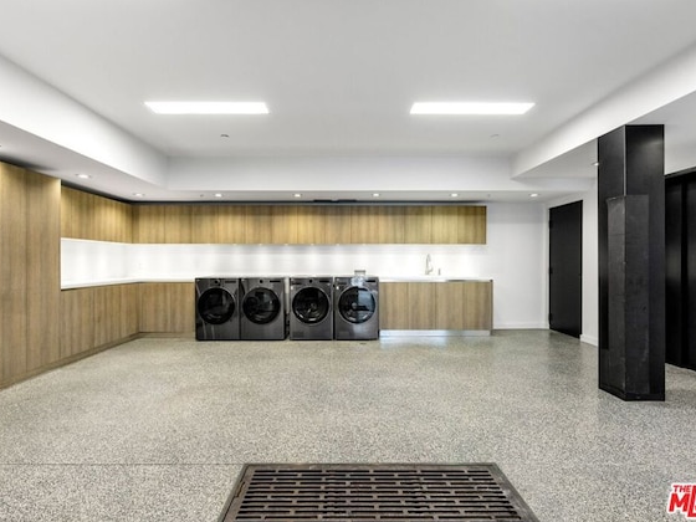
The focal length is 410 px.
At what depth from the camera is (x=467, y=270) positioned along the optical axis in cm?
727

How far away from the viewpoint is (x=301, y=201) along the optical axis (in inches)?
263

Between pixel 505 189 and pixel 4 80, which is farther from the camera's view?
pixel 505 189

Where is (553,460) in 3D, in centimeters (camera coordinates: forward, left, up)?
(251, -123, -120)

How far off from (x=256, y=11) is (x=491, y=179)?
14.2 ft

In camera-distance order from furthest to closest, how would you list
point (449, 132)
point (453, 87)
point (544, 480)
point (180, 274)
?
point (180, 274), point (449, 132), point (453, 87), point (544, 480)

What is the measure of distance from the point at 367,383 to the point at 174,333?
379 cm

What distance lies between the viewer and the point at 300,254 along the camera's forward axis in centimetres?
713

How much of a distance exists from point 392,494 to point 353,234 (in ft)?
16.0

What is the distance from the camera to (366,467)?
7.76 feet

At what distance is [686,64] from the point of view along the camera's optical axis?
2.93 m

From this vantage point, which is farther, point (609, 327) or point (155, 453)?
point (609, 327)

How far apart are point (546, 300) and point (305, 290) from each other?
14.0ft

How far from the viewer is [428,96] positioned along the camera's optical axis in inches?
145

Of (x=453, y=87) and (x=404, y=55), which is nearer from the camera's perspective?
(x=404, y=55)

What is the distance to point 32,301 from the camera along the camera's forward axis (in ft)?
13.4

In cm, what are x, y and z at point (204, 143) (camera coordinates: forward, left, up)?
(503, 181, 148)

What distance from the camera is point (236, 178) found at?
5.75m

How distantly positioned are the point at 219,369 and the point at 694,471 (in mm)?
4024

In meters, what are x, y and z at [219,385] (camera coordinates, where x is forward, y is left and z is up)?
(3.93, 1.26, -1.22)

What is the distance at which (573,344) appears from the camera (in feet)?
19.7

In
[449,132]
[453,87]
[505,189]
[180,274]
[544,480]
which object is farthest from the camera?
[180,274]

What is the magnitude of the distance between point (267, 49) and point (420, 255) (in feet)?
16.2
